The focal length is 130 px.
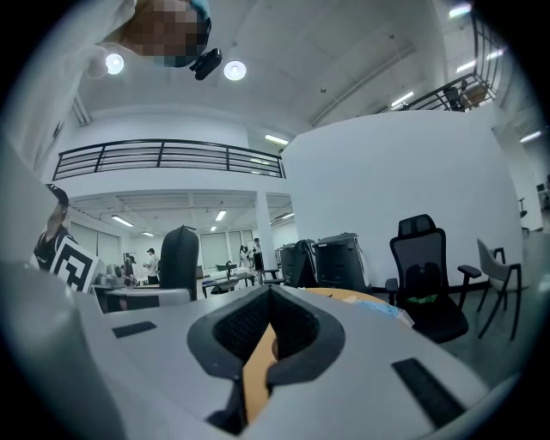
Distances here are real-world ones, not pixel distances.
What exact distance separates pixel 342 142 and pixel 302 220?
1756 mm

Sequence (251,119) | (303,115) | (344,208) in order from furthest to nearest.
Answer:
(303,115) > (251,119) > (344,208)

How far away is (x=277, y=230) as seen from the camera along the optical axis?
681.2 centimetres

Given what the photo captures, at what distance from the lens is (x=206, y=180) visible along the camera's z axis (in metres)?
2.209

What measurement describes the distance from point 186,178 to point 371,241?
127.73 inches

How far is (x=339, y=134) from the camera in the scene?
6.698 ft

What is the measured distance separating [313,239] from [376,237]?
1211 mm

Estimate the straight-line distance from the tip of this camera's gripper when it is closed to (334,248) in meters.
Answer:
1.627

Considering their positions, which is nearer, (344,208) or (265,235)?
(344,208)

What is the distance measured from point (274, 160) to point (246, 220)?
99.71 inches

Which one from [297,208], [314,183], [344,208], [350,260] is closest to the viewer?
[350,260]

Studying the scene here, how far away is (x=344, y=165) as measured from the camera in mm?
2026

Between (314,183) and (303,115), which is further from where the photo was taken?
(303,115)

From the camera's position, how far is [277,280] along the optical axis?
1.324m

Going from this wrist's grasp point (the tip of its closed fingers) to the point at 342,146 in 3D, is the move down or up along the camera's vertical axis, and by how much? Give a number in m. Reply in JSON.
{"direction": "up", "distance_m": 1.368}

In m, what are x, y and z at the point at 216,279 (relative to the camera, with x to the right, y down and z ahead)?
(-1.122, 1.162, 2.242)

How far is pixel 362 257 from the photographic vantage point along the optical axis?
1.521m

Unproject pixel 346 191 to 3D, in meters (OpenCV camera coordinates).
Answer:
(1.211, -0.478, 2.020)

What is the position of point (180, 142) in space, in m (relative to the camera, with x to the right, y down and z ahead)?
(-2.015, -1.646, 2.167)

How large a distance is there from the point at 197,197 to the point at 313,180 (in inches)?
101.54

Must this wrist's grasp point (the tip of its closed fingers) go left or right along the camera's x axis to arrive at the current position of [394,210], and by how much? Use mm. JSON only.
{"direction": "right", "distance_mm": 1662}

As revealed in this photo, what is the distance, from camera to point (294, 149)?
9.902 feet

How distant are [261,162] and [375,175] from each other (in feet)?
8.469

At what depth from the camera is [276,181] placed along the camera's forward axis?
3.080m

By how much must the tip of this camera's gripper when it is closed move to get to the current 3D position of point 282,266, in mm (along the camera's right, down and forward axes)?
(130, 802, 2145)

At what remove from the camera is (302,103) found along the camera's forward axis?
4.025 metres

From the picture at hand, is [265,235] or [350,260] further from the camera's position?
[265,235]
